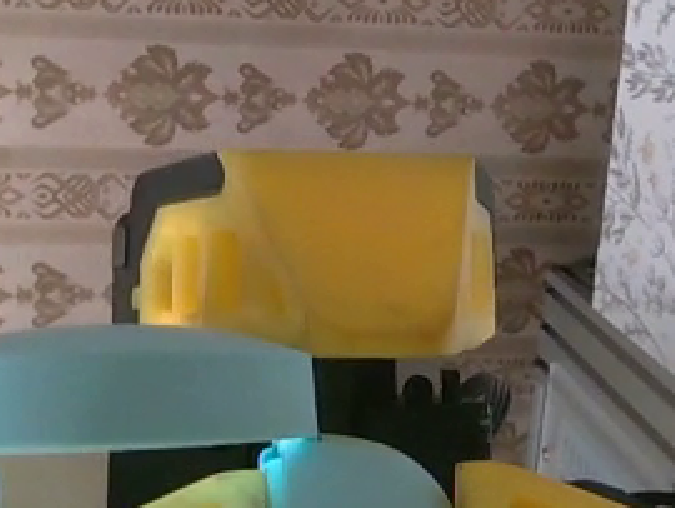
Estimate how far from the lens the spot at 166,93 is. approx. 65.2 cm
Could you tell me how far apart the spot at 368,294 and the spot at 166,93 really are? approx. 54.0 cm
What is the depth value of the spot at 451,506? approx. 8.4 cm
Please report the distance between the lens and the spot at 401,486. approx. 8.2 cm
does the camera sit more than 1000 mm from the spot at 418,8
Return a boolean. false
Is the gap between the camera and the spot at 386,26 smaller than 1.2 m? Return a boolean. true
